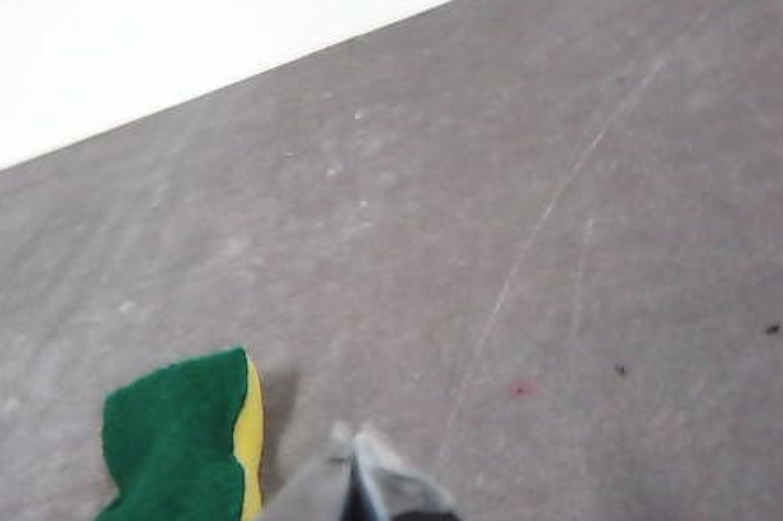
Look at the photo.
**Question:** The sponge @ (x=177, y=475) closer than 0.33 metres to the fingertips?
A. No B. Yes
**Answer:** B

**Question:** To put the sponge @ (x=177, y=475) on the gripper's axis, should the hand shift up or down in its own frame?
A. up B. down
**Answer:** B

